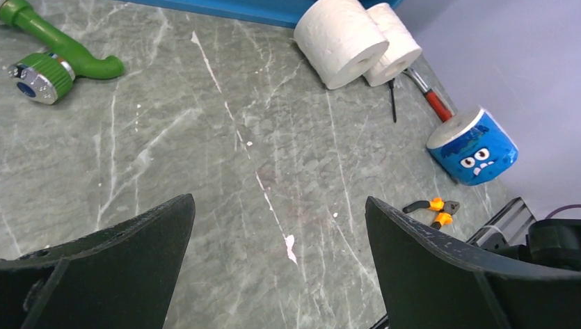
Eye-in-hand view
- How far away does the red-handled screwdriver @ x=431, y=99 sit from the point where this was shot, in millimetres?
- 658 mm.
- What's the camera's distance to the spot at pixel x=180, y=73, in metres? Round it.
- The camera is 0.36 m from the spot at pixel x=180, y=73.
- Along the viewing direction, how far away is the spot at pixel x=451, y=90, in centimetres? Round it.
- The depth is 75 cm.
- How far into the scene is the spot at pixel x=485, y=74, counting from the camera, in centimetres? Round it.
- The spot at pixel x=485, y=74 sits about 68 cm away.
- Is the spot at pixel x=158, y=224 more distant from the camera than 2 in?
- yes
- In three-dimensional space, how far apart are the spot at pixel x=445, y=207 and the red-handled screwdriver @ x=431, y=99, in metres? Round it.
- The distance is about 0.27 m.
